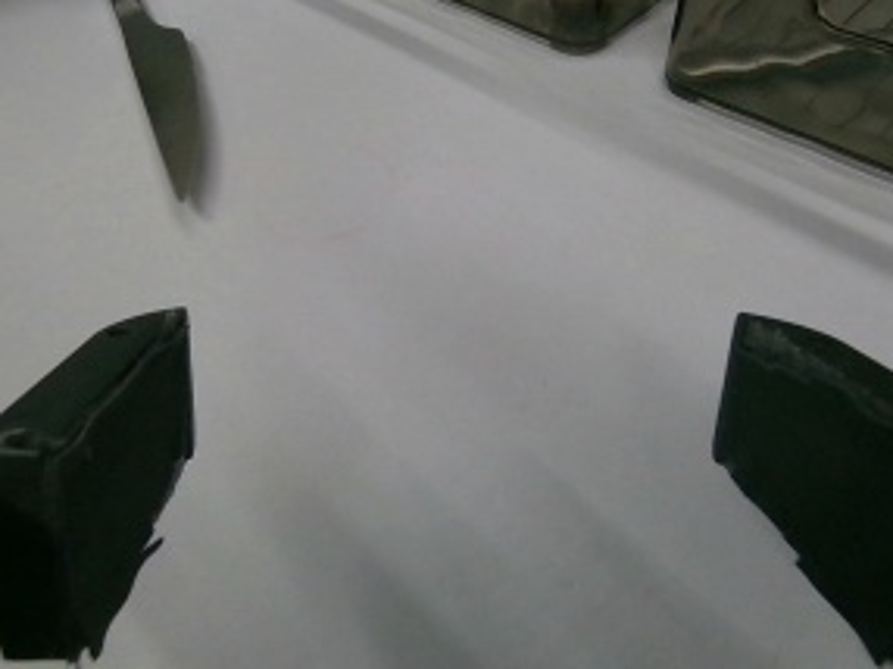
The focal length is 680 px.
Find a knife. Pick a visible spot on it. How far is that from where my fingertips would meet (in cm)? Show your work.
Where the fingertips would meet: pixel (440, 333), depth: about 11.2 cm
Knife: pixel (154, 42), depth: about 24.1 cm
Forward = object depth - fingertip depth = 24.1 - 11.2 = 12.9 cm
Right of the fingertips: about -9.1 cm
Down from the fingertips: about -9.6 cm
Straight-line distance = sqrt(forward^2 + right^2 + down^2) = sqrt(12.9^2 + (-9.1)^2 + (-9.6)^2) = 18.5 cm
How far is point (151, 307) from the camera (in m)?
0.167
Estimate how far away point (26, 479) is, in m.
0.061
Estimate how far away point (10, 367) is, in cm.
16.1
